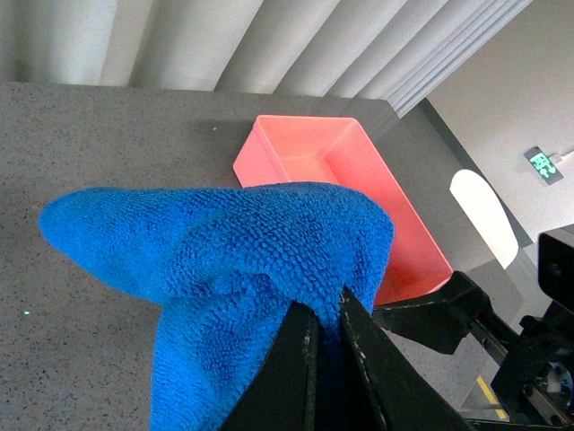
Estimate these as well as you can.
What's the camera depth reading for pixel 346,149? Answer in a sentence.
Relative to the camera, pixel 346,149 sits at a depth of 68.3 centimeters.

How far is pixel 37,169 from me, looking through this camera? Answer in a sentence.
Relative to the camera, pixel 37,169 sits at a depth of 39.7 centimeters.

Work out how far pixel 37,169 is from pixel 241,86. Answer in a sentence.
Pixel 241,86 lies at a distance from pixel 37,169 of about 41.0 centimeters.

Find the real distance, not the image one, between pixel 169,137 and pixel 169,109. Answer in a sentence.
A string stretched from pixel 169,137 to pixel 169,109 would measure 6.2 centimeters.

